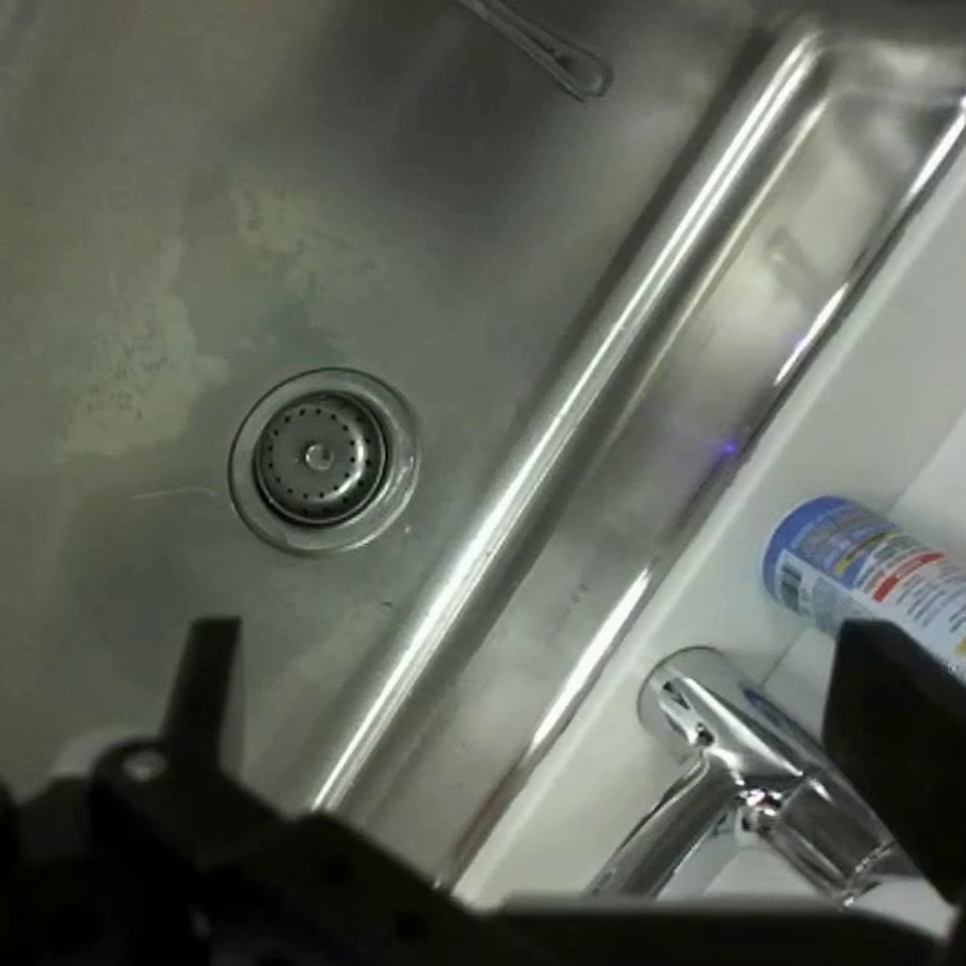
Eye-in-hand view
how wide the drain strainer seen at (323,464) is? -> 11.2 centimetres
The drain strainer seen at (323,464) and the faucet seen at (757,794): which is further from the camera? -> The drain strainer
What distance separates the drain strainer seen at (323,464) from the faucet seen at (757,794)? -> 30.4 centimetres
